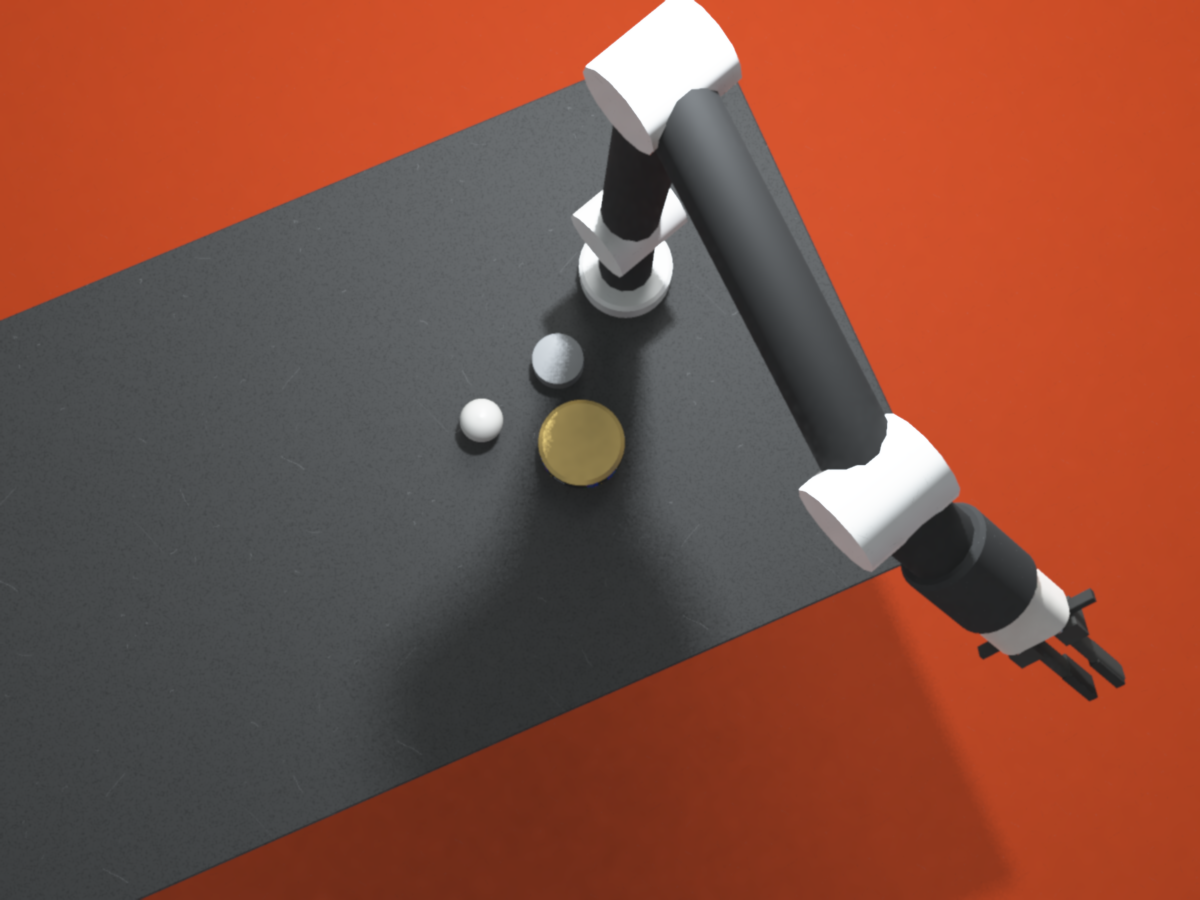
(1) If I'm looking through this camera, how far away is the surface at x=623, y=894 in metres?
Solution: 2.30
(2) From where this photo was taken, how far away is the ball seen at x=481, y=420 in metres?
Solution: 1.53
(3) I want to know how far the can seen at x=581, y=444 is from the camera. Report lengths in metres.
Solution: 1.53
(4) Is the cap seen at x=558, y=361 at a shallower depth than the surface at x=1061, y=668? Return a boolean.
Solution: False
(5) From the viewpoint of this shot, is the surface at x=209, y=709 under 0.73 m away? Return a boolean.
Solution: False
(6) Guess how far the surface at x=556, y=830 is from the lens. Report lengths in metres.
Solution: 2.32
